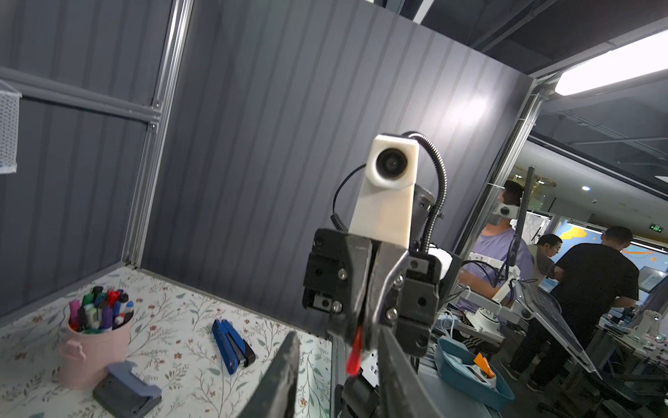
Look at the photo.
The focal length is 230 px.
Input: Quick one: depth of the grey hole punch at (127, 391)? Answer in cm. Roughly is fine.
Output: That's 44 centimeters.
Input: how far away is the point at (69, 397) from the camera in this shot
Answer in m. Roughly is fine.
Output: Maybe 0.42 meters.
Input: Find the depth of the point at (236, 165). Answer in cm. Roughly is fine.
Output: Maybe 74 centimeters.
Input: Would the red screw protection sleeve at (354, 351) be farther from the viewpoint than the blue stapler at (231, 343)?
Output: nope
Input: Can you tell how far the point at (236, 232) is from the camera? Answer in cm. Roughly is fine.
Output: It's 78 centimeters away.
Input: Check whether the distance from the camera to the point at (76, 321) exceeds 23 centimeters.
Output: yep
